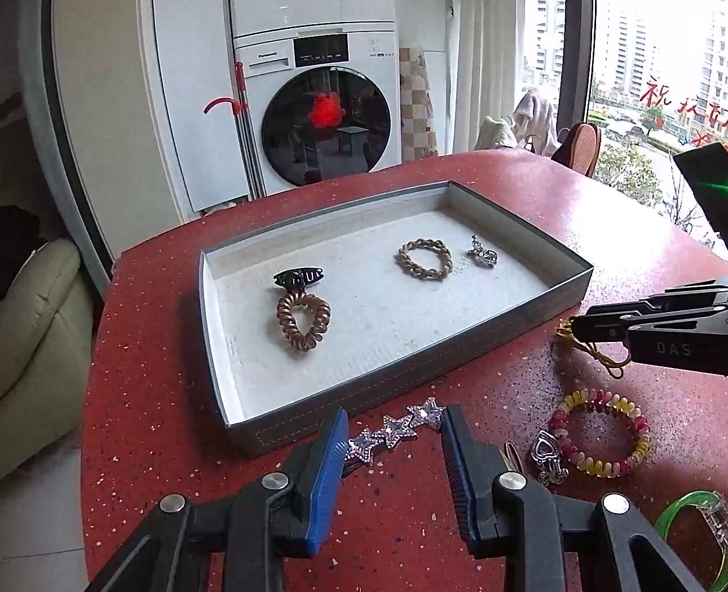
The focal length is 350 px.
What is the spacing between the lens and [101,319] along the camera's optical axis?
31.0 cm

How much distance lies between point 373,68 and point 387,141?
12.49 inches

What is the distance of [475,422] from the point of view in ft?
0.621

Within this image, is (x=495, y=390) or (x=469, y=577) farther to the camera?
(x=495, y=390)

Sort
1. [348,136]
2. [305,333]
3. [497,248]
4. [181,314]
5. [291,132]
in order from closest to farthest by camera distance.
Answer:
[305,333]
[181,314]
[497,248]
[291,132]
[348,136]

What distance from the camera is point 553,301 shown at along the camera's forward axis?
0.232 meters

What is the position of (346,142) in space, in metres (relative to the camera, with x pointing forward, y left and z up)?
(1.250, 0.076, 0.591)

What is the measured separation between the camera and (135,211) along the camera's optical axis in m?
0.820

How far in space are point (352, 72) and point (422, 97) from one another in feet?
1.163

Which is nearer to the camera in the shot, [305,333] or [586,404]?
[586,404]

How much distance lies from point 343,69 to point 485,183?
922 mm

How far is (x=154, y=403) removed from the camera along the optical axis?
223 millimetres

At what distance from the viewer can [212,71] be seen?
923mm

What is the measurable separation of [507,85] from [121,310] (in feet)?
4.222

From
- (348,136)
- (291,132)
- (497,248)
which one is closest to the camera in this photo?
(497,248)

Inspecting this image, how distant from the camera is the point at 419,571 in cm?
12.6

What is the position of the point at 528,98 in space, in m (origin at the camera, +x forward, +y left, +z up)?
(0.826, -0.464, 0.597)

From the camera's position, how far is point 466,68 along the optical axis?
1088mm

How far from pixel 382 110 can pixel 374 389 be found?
1.294m

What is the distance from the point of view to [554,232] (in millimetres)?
359

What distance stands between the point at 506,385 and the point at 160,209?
3.234 ft

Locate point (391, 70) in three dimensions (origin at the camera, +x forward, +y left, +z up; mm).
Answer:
(1134, -83, 870)

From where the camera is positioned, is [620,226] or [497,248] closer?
[497,248]
